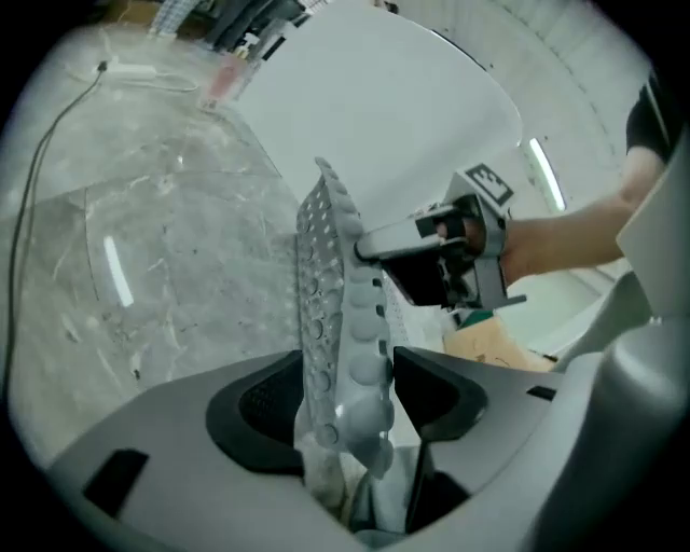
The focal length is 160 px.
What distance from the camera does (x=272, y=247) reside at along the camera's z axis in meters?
0.28

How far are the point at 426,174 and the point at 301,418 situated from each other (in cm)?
49.0

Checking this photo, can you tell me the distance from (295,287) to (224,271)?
0.12 metres

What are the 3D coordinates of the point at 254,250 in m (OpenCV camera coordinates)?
(-0.154, -0.034, 0.248)

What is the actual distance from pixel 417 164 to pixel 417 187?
0.05 m

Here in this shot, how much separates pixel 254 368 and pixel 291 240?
0.980 feet

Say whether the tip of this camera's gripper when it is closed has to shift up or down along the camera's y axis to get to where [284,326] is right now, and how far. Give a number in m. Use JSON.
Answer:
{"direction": "down", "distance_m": 0.029}

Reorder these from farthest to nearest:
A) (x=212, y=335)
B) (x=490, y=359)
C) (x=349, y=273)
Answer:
(x=490, y=359) > (x=212, y=335) > (x=349, y=273)

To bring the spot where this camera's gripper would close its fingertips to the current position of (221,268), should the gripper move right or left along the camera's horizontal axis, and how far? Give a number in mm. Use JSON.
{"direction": "left", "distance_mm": 181}

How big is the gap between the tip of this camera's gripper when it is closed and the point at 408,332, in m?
0.57

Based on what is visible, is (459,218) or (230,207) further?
(230,207)

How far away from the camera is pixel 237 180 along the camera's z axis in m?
0.28

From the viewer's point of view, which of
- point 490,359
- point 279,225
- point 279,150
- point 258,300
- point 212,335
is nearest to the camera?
point 212,335

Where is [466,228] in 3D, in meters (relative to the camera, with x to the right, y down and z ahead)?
(0.103, -0.037, 0.121)

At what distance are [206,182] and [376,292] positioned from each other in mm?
339

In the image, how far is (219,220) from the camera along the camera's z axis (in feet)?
0.70

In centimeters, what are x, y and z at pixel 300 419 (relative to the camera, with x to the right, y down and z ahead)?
(-6.4, 20.0, 16.8)

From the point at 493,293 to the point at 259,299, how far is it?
0.926ft

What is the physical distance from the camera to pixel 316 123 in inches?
12.82

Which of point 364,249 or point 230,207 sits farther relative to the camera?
point 230,207

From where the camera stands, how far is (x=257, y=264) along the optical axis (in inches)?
9.41

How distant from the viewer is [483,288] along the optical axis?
0.413 ft

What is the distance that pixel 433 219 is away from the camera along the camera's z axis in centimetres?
12.6

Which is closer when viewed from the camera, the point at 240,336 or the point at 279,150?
the point at 240,336

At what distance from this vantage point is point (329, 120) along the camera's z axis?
313 millimetres

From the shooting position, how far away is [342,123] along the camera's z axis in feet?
1.00

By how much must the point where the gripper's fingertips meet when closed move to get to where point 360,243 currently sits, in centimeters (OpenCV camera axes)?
(0.3, -7.7, 2.8)
